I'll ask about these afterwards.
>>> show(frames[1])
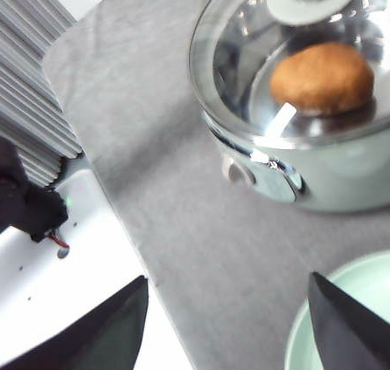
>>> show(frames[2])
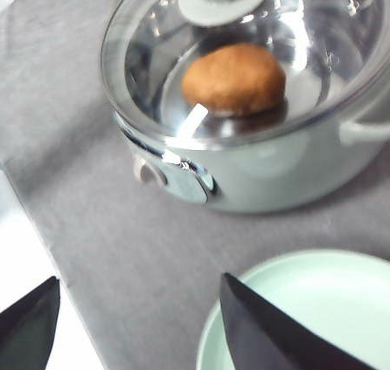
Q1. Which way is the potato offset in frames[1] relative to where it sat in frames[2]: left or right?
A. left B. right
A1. B

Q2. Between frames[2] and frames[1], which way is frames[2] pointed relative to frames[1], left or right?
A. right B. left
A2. A

